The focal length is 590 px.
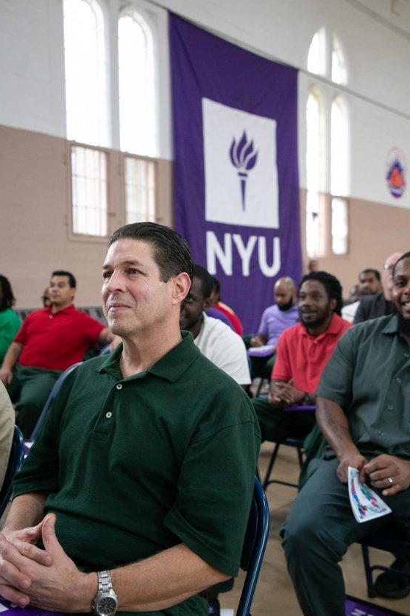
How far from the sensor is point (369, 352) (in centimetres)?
234

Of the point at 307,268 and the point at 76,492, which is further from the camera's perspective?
the point at 307,268

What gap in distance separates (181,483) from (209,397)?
180 millimetres

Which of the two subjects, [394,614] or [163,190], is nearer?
[394,614]

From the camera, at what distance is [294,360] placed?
10.8 ft

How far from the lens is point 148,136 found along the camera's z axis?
845 cm

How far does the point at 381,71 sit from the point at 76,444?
13356mm

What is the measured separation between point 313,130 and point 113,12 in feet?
16.3

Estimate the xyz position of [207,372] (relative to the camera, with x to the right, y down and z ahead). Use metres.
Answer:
(0.01, 0.14, 1.29)

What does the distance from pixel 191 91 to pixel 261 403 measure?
662 cm

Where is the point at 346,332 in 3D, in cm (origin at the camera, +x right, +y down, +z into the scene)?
(58, 10, 243)

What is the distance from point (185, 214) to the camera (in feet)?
28.5

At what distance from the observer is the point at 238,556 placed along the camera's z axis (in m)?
1.16

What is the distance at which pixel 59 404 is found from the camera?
1.43 meters

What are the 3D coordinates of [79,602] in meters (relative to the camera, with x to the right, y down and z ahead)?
(-0.23, 0.55, 1.09)

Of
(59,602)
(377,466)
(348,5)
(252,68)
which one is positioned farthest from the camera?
(348,5)

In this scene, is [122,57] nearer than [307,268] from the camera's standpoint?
Yes

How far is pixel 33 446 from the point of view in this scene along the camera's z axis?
145cm

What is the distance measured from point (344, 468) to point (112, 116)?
6822mm

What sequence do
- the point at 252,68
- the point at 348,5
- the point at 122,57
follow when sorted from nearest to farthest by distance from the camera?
the point at 122,57 < the point at 252,68 < the point at 348,5

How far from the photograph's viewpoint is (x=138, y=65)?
27.1ft

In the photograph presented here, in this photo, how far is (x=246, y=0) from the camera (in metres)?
9.56

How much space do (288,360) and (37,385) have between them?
1.93 meters
